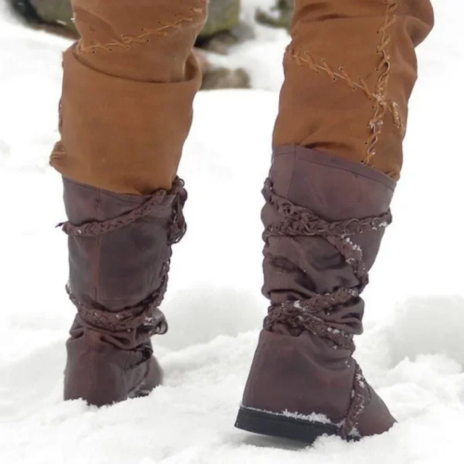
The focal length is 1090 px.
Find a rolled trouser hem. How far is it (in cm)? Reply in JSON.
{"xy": [122, 128], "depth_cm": 135.2}
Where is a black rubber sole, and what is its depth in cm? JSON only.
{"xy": [282, 426], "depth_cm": 131.5}
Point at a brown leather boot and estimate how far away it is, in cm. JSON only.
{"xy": [317, 299], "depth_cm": 131.0}
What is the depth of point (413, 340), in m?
1.726
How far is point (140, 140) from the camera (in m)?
1.361
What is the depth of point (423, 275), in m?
1.971
